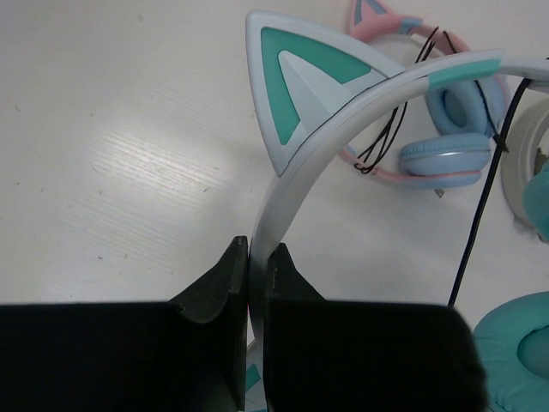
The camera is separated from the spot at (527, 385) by 14.0 cm.
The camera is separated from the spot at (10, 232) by 33.9 cm.
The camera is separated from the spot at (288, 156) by 11.4 cm.
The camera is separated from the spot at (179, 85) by 36.1 cm.
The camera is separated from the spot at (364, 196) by 39.8 cm.
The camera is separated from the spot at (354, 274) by 39.9 cm.
